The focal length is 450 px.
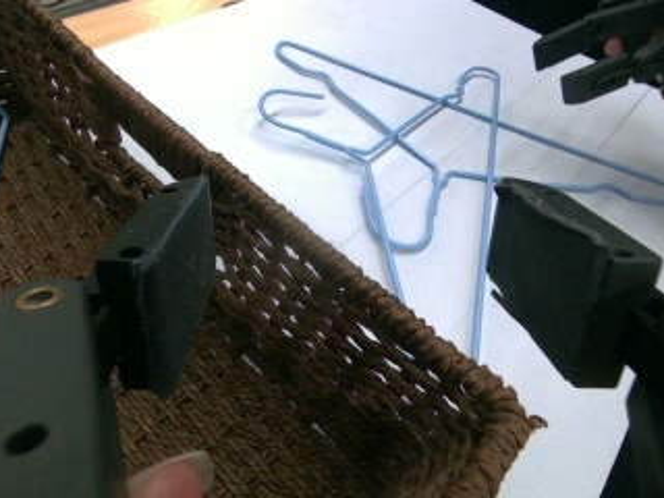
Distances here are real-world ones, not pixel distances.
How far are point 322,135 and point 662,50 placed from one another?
0.785ft

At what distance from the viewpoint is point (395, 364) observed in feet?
0.520

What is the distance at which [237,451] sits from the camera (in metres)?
0.216

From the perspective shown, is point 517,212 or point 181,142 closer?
point 517,212

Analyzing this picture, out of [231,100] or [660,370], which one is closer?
[660,370]

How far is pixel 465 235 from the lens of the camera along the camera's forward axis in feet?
1.093

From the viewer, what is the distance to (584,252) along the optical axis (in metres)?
0.082

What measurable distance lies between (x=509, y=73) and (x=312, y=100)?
232mm

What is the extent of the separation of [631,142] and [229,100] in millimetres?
386

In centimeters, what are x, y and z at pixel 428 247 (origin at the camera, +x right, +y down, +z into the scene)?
(6.8, -0.1, 32.0)

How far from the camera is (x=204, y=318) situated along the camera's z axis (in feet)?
0.841

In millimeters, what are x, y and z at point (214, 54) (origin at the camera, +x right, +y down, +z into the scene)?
(-112, -185, 423)

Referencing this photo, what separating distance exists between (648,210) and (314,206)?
0.939 ft

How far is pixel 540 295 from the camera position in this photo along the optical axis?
9.5 cm

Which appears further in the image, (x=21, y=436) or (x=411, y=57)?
(x=411, y=57)

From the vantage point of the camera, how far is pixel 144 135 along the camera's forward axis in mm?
205

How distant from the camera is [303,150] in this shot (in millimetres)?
361
